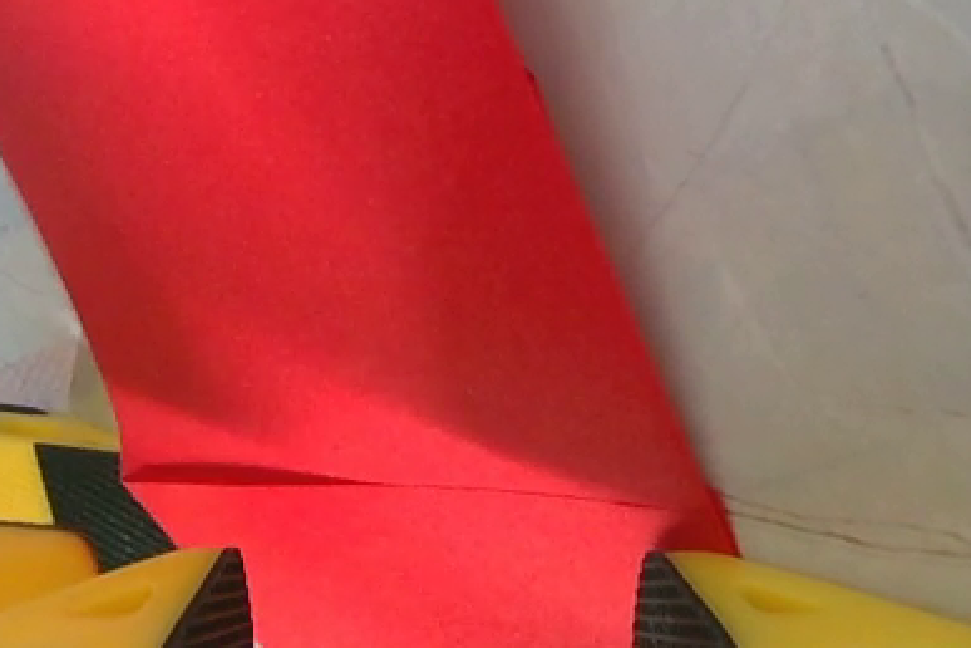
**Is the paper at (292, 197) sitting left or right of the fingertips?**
left

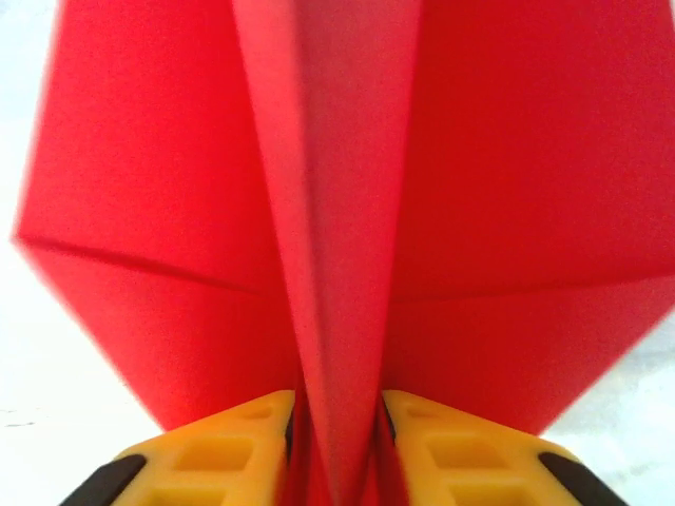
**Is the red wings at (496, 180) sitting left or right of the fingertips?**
right

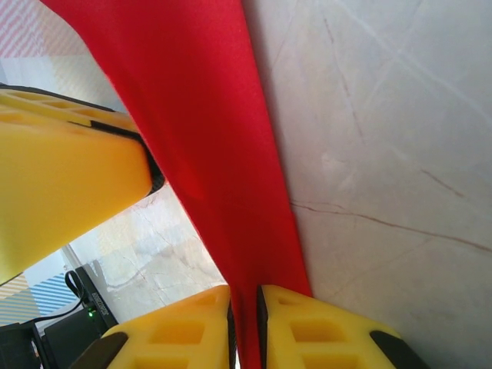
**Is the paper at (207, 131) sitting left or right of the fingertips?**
left

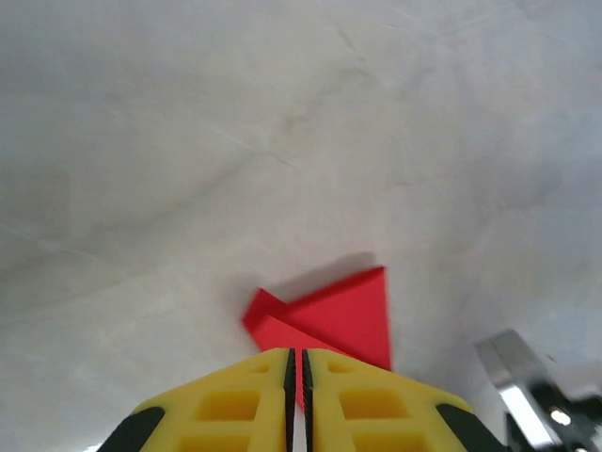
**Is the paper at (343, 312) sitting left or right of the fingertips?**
right

